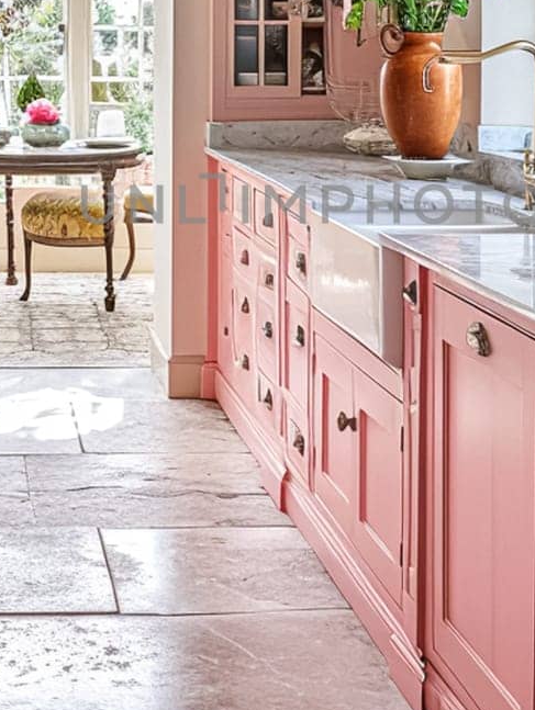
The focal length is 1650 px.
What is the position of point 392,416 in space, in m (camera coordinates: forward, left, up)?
(3.63, -0.27, -0.13)

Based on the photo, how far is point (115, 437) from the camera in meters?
5.83

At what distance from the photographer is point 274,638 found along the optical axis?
3.84 m

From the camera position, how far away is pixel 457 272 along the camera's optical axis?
9.95 feet

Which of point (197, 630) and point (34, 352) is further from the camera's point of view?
point (34, 352)

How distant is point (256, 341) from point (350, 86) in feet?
4.11

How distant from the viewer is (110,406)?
633cm

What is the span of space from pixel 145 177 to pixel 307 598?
18.3 feet

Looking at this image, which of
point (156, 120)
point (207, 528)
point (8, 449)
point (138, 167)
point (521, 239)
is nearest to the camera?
point (521, 239)

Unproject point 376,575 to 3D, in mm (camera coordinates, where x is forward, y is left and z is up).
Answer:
(3825, -249, -500)

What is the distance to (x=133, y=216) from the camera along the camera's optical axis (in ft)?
28.8

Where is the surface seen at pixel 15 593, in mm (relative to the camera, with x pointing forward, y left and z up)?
(4146, 613, -578)

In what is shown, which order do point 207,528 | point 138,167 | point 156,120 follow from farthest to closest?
point 138,167 > point 156,120 > point 207,528

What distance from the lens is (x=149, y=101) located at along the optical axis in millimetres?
9227

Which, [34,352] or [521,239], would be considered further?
[34,352]

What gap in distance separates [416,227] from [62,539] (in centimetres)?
145

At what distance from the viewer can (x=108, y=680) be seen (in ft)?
11.7

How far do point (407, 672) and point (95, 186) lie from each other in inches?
238

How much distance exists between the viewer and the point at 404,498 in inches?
138

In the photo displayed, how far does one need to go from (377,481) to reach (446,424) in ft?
2.00

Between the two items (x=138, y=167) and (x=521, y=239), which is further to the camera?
(x=138, y=167)

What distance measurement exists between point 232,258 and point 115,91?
340 centimetres

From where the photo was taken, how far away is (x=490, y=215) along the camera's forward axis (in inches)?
160
